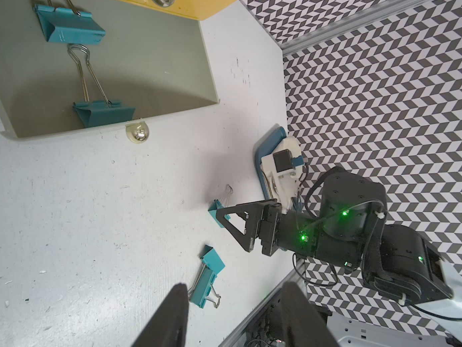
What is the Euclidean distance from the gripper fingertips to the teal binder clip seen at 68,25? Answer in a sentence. Distance from the claw tips to the teal binder clip seen at 68,25 is estimated at 10.2 in.
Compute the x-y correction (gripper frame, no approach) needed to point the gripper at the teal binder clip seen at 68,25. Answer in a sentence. The alignment correction needed for the teal binder clip seen at 68,25 in gripper coordinates is 5.9 in to the left and 3.9 in up.
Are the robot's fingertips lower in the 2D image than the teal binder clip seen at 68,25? Yes.
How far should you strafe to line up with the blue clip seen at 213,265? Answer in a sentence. Laterally, the blue clip seen at 213,265 lies away from the gripper tips by 0.8 in to the left.
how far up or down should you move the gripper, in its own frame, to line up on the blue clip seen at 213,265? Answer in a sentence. In the end effector's frame, the vertical correction needed to align with the blue clip seen at 213,265 is 9.6 in down.
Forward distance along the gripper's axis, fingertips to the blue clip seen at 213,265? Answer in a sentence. Only counting the approach direction, the blue clip seen at 213,265 is forward of the fingertip plane by 8.4 in.
